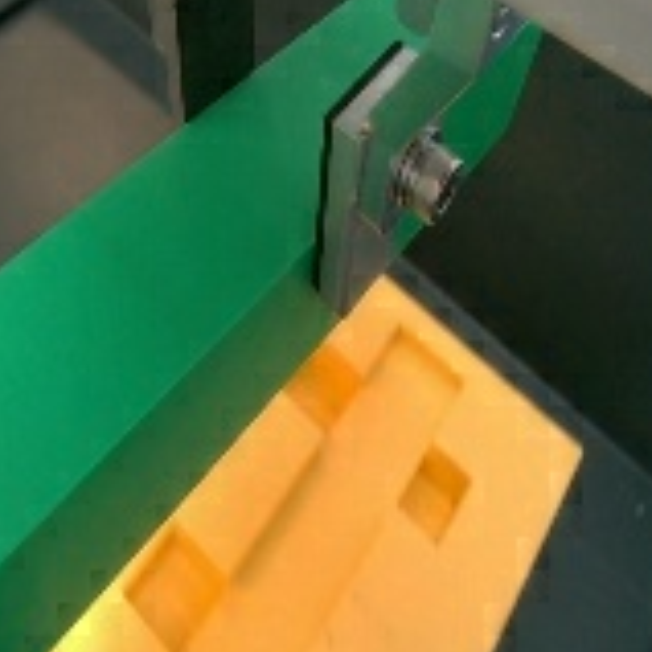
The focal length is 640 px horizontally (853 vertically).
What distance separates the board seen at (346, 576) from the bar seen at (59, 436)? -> 20.9 cm.
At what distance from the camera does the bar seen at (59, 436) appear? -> 9.7 cm.
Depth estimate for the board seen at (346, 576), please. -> 28.7 cm.
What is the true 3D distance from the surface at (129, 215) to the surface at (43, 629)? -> 5.9 cm.
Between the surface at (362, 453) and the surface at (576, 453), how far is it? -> 10.2 cm.
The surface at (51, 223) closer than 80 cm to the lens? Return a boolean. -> True
